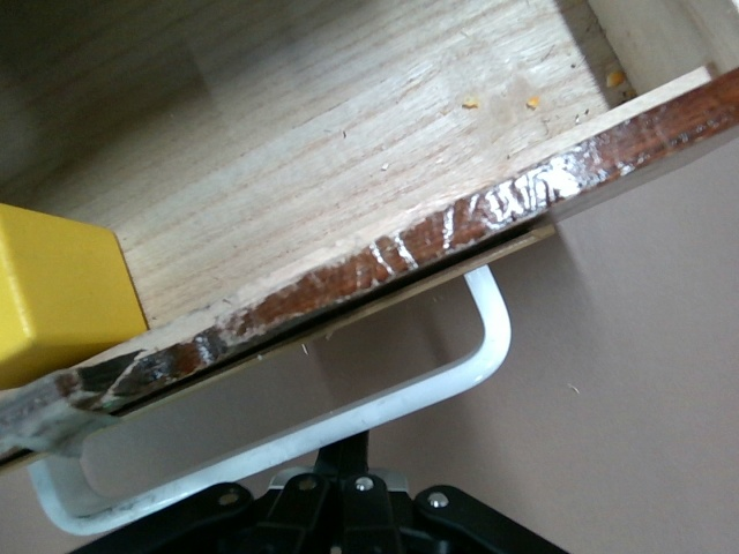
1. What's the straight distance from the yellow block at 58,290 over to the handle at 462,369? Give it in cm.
Looks like 14.0cm.
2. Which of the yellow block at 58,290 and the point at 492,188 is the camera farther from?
It would be the yellow block at 58,290.
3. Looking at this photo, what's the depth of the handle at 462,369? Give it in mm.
Approximately 138mm.
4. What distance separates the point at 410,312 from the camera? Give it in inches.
Somewhere near 11.0in.
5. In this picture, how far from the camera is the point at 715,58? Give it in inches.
About 4.6in from the camera.
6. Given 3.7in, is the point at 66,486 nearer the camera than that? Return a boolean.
false
